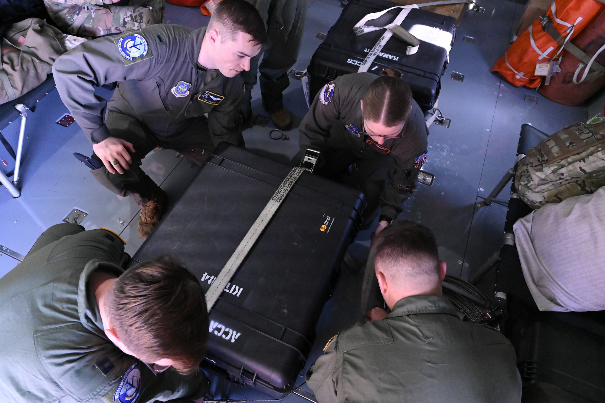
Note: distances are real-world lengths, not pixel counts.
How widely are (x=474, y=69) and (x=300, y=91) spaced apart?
5.29 ft

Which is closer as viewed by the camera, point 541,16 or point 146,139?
point 146,139

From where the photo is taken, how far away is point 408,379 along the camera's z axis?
101 centimetres

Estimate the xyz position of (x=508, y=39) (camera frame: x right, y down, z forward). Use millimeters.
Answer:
(2001, -1572, 3336)

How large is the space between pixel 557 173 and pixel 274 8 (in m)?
1.80

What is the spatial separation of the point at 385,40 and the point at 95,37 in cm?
192

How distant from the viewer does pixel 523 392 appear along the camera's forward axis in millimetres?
1235

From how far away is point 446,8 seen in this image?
3.14 meters

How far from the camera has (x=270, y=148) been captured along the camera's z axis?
2467mm

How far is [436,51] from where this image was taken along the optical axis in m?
2.18

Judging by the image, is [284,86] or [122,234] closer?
[122,234]

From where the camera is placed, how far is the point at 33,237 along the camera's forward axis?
1983 mm

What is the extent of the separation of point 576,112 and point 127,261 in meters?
3.46

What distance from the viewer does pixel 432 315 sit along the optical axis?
3.66 ft

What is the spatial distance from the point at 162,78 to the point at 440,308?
1.62m

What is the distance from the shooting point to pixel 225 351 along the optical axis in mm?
1134

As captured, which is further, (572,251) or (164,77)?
(164,77)

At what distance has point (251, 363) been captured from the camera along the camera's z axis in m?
1.12

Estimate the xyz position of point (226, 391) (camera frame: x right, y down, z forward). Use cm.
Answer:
(-35, 88, 159)

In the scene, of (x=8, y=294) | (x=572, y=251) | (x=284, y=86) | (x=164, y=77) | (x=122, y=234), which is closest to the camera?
(x=8, y=294)

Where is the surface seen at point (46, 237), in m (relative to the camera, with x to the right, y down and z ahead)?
(-1.01, 0.14, 1.35)

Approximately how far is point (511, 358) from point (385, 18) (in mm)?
2160

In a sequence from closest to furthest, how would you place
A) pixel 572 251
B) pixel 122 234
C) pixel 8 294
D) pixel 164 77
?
pixel 8 294
pixel 572 251
pixel 164 77
pixel 122 234
